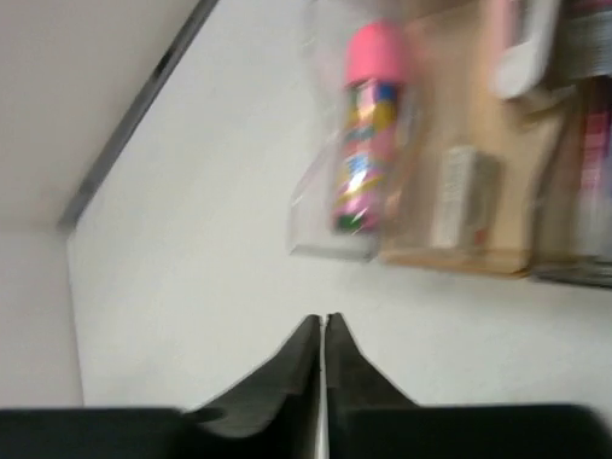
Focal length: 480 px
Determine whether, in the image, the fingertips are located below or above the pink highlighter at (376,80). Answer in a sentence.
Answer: The fingertips appear below the pink highlighter at (376,80) in the image.
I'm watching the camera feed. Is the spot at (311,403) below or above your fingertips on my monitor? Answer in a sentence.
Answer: The spot at (311,403) appears below the fingertips in the 2D image.
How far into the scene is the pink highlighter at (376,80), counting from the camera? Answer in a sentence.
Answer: Judging by eye, the pink highlighter is 28.4 cm from the camera.
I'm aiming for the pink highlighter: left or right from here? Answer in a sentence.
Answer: From the hand's current position, the pink highlighter is to the right.
